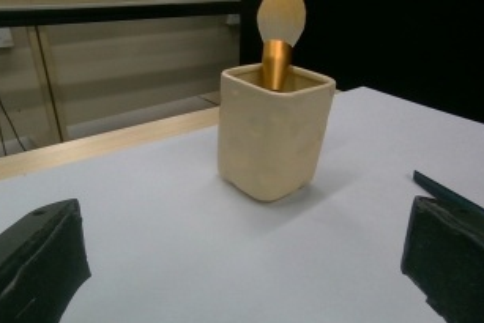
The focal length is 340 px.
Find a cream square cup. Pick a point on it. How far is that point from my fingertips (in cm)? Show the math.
Where the fingertips would meet: at (239, 212), depth ≈ 11.4 cm
Cream square cup: at (273, 122), depth ≈ 27.2 cm
Forward = object depth - fingertip depth = 27.2 - 11.4 = 15.8 cm
Right of the fingertips ≈ 4.1 cm
Down from the fingertips ≈ -6.1 cm
Straight-line distance = √(forward² + right² + down²) = √(15.8² + 4.1² + (-6.1)²) = 17.4 cm
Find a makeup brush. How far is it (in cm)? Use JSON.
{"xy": [279, 18], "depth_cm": 30.4}
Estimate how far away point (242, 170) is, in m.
0.318
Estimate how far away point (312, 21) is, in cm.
110.3
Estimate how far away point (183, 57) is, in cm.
163.6
